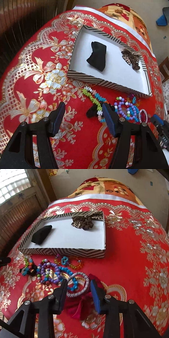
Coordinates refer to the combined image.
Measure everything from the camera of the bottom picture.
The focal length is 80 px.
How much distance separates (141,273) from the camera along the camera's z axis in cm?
16.4

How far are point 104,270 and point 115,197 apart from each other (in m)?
0.445

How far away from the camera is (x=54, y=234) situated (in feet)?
0.999

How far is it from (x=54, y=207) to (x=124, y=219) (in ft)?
1.450

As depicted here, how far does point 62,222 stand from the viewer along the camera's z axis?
356mm

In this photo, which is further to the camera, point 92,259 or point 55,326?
point 92,259

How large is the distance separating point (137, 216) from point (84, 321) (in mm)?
479

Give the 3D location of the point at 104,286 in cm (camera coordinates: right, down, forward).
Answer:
(4.4, 7.1, 16.4)

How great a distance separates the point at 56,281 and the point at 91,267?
92mm

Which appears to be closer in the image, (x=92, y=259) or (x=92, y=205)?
(x=92, y=259)

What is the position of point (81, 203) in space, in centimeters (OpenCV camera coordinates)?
(-0.9, -29.6, 40.9)

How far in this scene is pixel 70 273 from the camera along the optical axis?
0.185 metres

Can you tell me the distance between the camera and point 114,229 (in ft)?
0.910

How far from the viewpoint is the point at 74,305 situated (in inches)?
5.02

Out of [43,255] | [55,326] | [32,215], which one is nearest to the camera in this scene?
[55,326]

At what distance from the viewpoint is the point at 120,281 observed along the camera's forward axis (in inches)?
6.45

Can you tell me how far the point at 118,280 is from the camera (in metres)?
0.167
